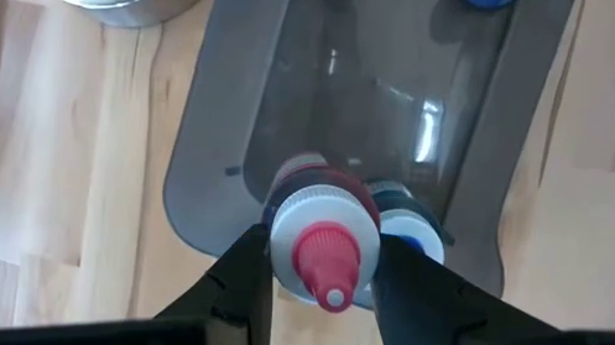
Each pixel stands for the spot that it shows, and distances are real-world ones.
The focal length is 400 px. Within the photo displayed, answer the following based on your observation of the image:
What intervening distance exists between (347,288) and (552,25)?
0.237 meters

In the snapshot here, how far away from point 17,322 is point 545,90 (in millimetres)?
386

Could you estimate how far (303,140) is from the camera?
0.253m

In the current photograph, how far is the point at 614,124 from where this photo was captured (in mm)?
236

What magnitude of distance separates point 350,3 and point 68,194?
23.1 cm

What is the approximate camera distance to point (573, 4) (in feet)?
0.782

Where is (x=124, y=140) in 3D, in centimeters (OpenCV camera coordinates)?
(-12.5, -2.2, 27.0)

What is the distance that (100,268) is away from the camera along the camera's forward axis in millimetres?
272

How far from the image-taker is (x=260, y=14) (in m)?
0.256

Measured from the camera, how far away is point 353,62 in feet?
0.828

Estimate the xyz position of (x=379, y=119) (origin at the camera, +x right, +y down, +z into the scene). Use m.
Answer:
(0.044, -0.033, 0.250)

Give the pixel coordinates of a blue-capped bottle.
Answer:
[405,219]

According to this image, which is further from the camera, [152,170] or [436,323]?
[152,170]

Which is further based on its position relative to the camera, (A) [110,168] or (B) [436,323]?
(A) [110,168]

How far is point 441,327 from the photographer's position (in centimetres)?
6.4

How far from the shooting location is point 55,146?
275 millimetres

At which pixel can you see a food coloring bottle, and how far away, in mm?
[321,234], 87 mm

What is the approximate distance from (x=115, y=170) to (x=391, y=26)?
0.205 meters
